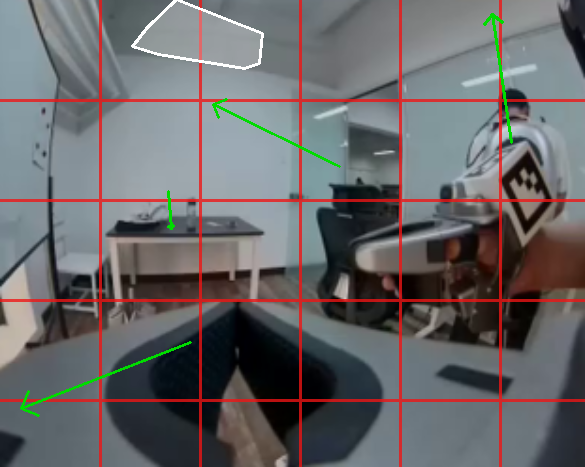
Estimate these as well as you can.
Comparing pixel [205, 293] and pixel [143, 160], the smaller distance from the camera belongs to pixel [143, 160].
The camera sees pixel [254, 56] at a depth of 2.18 m.
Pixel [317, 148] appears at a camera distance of 2.82 m.
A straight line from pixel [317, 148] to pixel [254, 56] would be 1.39 m long.
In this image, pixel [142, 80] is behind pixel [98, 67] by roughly 0.60 m.
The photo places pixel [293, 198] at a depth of 2.76 m.
